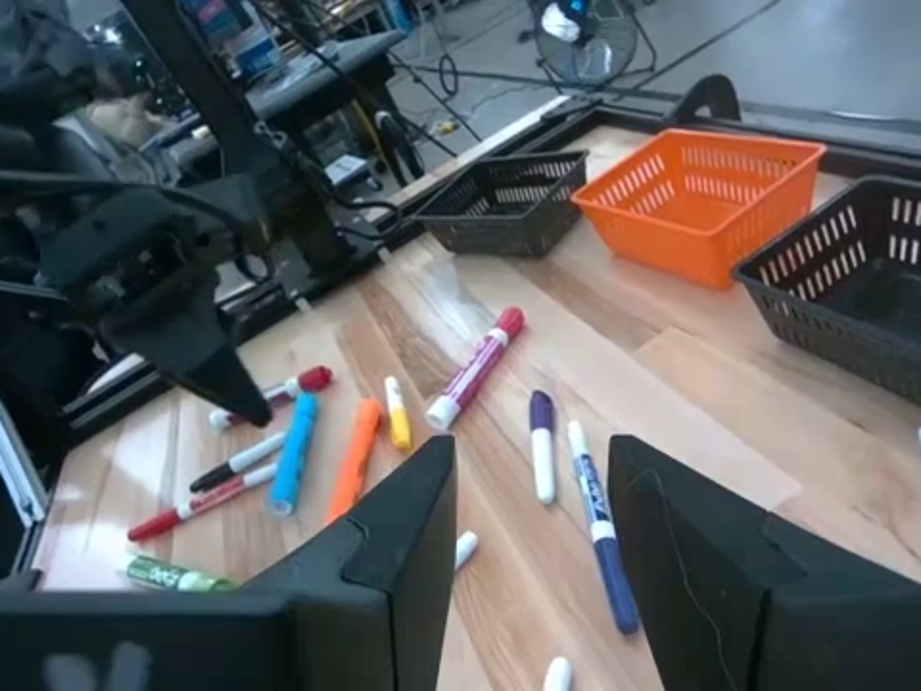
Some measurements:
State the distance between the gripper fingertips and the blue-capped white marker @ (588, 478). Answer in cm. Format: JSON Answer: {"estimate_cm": 24.5}
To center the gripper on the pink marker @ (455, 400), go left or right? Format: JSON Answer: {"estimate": "left"}
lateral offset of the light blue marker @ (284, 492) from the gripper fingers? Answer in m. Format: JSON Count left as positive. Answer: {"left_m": 0.142}
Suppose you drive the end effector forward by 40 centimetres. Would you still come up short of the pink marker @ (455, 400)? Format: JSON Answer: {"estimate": false}
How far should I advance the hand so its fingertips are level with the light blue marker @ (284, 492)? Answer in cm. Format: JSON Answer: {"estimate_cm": 27.9}
